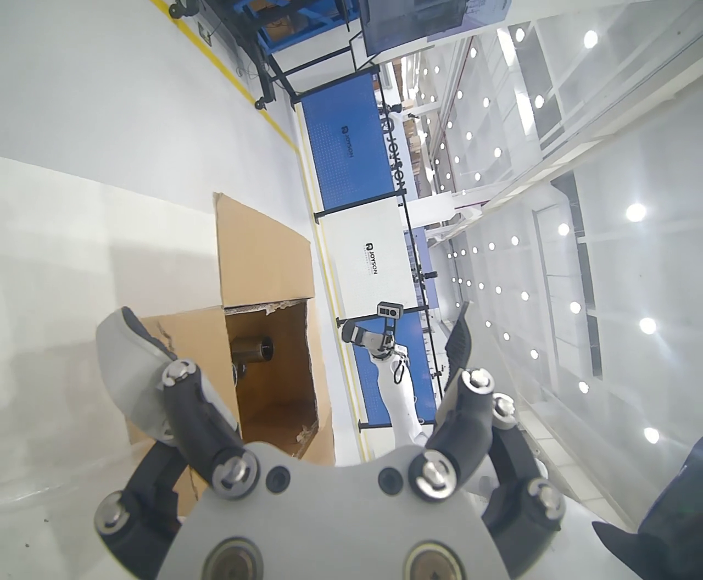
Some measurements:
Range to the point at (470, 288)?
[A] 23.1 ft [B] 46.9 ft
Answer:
[A] 23.1 ft
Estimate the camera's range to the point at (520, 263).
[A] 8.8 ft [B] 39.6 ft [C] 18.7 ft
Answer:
[C] 18.7 ft
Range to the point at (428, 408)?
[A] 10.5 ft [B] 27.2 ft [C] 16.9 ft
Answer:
[A] 10.5 ft
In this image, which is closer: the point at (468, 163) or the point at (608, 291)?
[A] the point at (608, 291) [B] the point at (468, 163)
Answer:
[A] the point at (608, 291)
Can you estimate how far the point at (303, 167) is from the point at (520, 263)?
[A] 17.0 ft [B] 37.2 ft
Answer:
[A] 17.0 ft
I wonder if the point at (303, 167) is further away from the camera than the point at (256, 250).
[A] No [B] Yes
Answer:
[B] Yes
